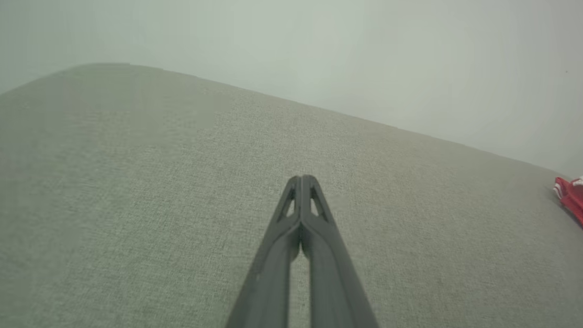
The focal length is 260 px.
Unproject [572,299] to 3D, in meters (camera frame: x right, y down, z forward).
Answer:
(0.273, 0.131, 0.216)

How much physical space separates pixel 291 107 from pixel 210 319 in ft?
1.100

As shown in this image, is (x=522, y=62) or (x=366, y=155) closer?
(x=366, y=155)

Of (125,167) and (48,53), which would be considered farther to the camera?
(48,53)

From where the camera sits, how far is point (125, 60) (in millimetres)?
586

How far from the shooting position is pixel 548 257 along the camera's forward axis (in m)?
0.253

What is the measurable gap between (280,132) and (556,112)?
0.778 m

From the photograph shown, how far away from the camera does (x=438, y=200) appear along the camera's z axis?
28.5 centimetres

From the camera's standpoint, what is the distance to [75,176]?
0.671 feet

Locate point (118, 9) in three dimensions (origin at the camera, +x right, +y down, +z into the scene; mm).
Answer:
(-360, -322, 533)

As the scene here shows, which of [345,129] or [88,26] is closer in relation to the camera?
[345,129]

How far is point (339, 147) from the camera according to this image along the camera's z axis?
333mm

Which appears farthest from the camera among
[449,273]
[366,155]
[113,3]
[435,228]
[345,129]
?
[113,3]

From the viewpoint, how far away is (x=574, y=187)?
345mm

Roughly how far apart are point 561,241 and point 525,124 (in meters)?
0.510

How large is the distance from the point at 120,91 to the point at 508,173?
621 millimetres

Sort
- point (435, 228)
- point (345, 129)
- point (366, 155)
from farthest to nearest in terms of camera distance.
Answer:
point (345, 129), point (366, 155), point (435, 228)

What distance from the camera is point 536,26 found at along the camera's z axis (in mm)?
527

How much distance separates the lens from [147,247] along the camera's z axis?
0.172m

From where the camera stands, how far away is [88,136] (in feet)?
0.808

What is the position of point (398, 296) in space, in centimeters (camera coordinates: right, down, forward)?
(8.1, 10.1, 18.3)

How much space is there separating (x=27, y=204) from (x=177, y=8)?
0.499m

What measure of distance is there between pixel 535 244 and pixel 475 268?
0.116m
